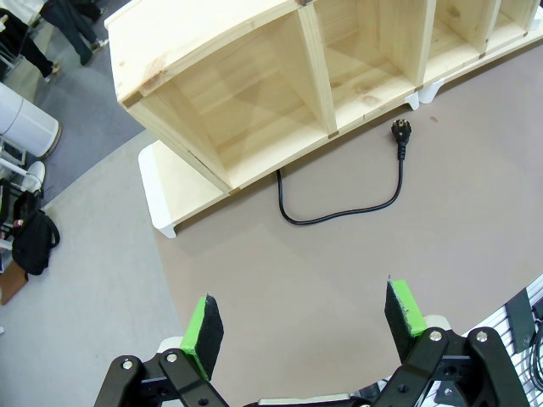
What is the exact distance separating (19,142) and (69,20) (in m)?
0.955

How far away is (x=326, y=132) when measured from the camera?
1.608ft

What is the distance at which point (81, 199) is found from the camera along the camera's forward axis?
1663mm

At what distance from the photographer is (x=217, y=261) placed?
21.82 inches

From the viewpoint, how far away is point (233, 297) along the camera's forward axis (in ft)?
1.731

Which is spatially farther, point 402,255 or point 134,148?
point 134,148

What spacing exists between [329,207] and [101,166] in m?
1.644

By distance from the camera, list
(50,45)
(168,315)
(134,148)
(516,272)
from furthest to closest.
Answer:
1. (50,45)
2. (134,148)
3. (168,315)
4. (516,272)

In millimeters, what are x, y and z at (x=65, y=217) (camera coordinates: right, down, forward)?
(-1320, 61, 1669)

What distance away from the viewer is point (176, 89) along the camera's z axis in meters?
0.470

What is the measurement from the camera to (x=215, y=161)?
48.3 centimetres

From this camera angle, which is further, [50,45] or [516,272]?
[50,45]

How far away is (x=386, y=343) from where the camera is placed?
1.437ft

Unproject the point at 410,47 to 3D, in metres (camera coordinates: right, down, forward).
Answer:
(0.222, -0.256, 0.411)

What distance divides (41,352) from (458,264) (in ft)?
7.574

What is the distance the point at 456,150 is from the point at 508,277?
0.819 ft

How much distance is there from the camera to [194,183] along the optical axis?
1.835ft

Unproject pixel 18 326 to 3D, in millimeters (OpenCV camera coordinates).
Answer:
(-1917, 894, 1625)

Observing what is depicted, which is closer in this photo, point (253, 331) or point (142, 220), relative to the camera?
point (253, 331)

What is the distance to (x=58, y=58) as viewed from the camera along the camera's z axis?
2.353m

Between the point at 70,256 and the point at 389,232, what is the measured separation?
180.4 centimetres

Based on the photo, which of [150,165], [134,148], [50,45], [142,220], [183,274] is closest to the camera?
[183,274]

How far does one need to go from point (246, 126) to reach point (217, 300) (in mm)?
318
